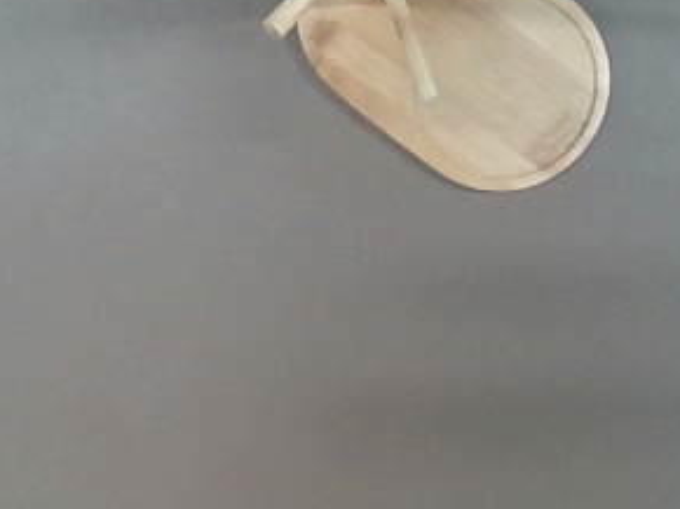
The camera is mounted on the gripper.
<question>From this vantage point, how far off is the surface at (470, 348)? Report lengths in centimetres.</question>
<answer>64.5</answer>
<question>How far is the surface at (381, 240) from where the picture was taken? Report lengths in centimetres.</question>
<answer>63.2</answer>
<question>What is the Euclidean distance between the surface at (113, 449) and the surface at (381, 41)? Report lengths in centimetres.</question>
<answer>33.5</answer>
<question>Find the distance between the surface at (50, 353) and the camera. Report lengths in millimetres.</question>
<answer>619</answer>
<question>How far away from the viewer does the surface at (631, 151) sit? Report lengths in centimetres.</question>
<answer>64.1</answer>
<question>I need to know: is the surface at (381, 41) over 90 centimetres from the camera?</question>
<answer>No.</answer>
